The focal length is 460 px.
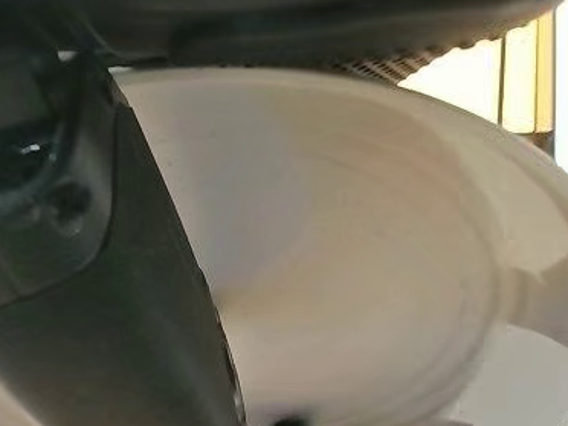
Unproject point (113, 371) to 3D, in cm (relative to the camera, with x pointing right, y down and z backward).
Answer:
(-2.5, 2.3, -6.3)

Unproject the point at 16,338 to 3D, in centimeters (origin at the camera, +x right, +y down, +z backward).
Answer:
(-3.6, 1.7, -5.7)

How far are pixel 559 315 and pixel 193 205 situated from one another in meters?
0.102

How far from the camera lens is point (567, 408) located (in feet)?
0.507

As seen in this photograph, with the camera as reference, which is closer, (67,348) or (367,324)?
(67,348)

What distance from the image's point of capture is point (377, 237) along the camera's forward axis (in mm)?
127

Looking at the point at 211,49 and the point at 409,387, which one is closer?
the point at 211,49

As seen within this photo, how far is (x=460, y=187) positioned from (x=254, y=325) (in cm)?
7.1

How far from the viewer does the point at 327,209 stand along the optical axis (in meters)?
0.121

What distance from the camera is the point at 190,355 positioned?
7.0 cm

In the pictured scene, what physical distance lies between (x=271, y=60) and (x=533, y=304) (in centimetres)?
10.7

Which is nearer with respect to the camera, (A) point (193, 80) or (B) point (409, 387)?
(A) point (193, 80)

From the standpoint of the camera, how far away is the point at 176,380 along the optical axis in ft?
0.230

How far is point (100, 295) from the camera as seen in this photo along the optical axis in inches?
2.27

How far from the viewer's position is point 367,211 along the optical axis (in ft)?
0.397

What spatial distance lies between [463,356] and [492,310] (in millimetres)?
22

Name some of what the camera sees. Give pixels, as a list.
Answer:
- plate [414, 296]

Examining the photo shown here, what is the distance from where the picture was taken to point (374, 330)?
14.9 cm
